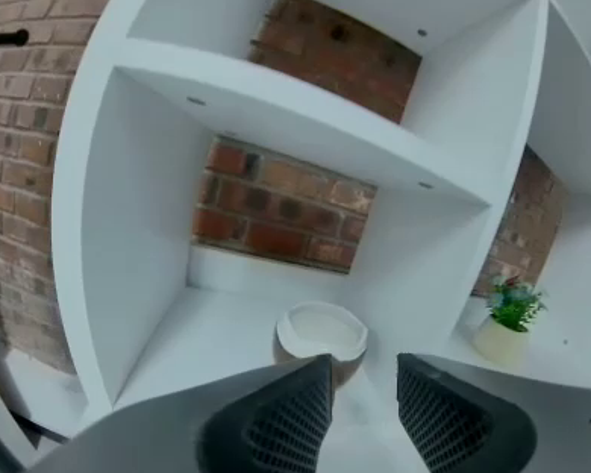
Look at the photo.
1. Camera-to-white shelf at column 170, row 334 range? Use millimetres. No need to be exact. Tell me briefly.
Looks like 257mm.
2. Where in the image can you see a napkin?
This image doesn't seem to have a napkin in it.
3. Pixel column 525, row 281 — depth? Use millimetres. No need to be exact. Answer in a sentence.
The camera is 581mm from pixel column 525, row 281.
